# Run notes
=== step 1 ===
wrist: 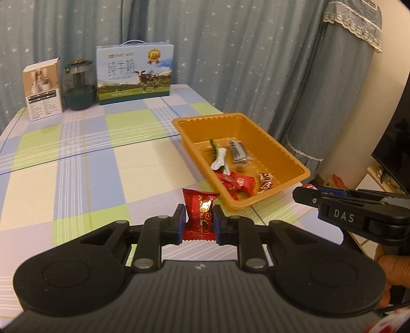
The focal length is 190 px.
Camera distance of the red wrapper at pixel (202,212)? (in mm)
150 mm
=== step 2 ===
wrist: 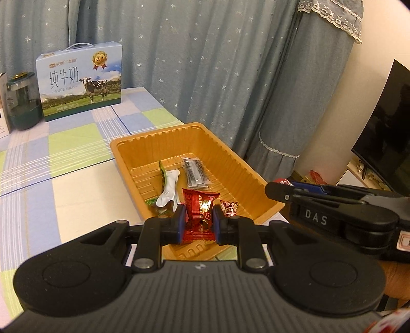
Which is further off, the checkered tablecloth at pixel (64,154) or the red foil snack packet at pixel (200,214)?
The checkered tablecloth
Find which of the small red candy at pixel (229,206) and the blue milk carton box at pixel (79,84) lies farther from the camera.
The blue milk carton box
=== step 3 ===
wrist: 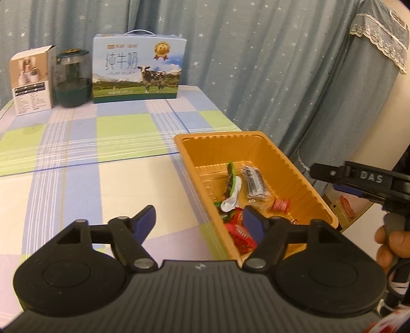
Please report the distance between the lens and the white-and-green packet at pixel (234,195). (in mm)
322 mm
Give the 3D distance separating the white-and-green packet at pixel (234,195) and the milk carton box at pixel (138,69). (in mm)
444 mm
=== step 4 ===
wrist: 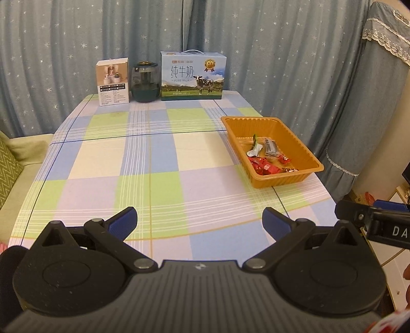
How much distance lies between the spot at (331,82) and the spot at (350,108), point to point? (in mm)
242 mm
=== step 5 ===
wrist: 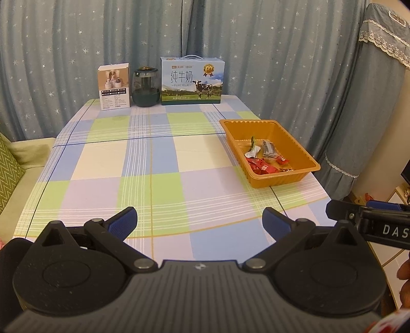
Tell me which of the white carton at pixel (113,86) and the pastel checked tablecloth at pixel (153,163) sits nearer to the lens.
The pastel checked tablecloth
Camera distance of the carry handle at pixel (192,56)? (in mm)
788 mm
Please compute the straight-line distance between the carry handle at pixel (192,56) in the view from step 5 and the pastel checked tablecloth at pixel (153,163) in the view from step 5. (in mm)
574 mm
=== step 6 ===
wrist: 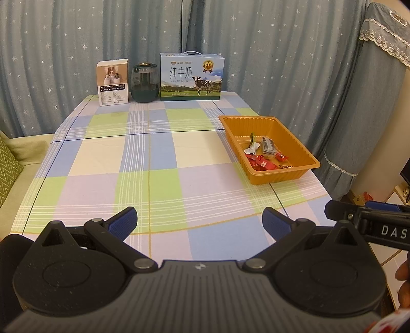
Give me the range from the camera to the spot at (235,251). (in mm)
320 mm
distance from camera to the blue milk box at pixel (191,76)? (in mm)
771 mm
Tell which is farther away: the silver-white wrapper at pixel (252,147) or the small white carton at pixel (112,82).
The small white carton
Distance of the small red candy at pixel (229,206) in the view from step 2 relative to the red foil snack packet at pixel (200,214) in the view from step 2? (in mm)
197 mm
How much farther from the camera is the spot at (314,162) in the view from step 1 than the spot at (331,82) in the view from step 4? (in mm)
299 mm
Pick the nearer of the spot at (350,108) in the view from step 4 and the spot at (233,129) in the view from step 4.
The spot at (233,129) in the view from step 4
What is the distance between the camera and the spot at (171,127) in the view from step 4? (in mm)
627 mm
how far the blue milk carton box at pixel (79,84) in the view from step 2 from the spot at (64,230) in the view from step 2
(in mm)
432 mm
